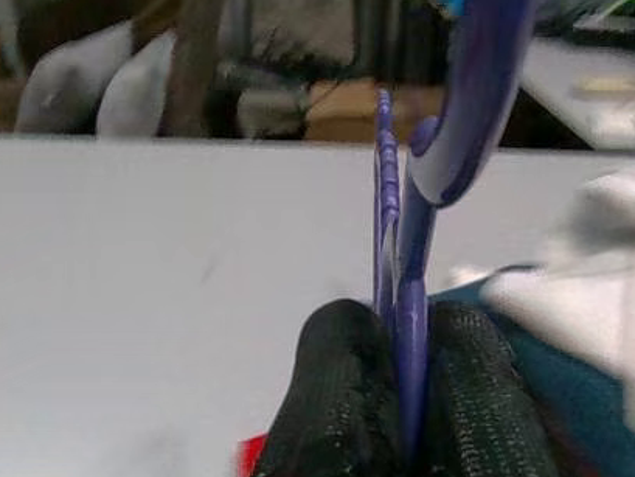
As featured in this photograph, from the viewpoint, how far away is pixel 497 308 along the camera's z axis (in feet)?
0.70

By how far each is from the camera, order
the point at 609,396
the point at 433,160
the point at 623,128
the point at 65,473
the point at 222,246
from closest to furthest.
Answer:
the point at 433,160 → the point at 609,396 → the point at 65,473 → the point at 222,246 → the point at 623,128

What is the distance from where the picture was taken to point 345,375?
7.0 cm

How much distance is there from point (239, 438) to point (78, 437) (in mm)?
77

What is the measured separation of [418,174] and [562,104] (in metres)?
0.84

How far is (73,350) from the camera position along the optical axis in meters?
0.36

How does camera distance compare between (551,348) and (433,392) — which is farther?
(551,348)

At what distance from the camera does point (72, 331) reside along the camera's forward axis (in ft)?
1.25

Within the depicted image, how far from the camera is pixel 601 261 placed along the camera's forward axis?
0.22 m

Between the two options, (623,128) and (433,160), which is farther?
(623,128)

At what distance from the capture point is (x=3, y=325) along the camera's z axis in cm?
38.4

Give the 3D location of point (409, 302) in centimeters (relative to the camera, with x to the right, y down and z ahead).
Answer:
(1.2, 0.8, 8.0)

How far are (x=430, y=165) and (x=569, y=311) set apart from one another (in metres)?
0.16

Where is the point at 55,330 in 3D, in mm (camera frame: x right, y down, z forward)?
(-156, 55, 380)

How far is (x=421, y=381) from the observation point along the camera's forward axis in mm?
74

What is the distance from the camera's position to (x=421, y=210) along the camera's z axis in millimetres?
72
